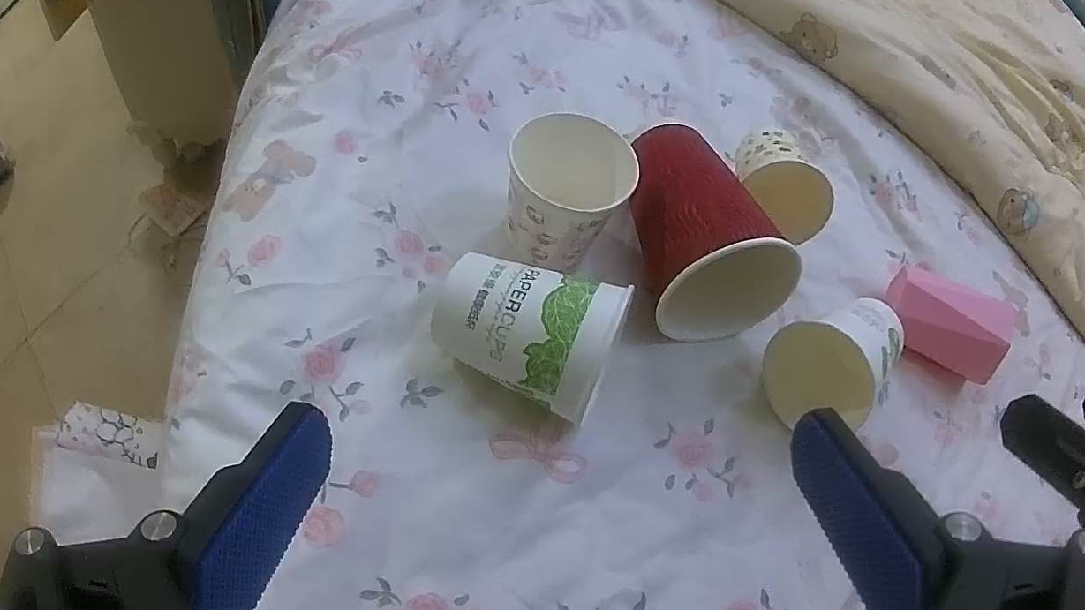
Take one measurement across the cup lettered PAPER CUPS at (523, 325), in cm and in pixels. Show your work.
Actual span ~ 5.7 cm
Opposite edges: (498, 383), (548, 269)
Span in pixels = sqrt((548 - 498)**2 + (383 - 269)**2) = 124 px
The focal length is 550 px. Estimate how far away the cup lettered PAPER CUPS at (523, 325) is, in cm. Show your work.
Distance = focal length * actual span / span in pixels = 550 * 5.7 / 124 = 25.3 cm
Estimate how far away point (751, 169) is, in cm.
33.8
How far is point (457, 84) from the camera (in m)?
0.402
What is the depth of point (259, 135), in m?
0.327
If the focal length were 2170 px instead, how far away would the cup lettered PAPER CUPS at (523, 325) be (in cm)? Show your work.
Distance = focal length * actual span / span in pixels = 2170 * 5.7 / 124 = 99.8 cm
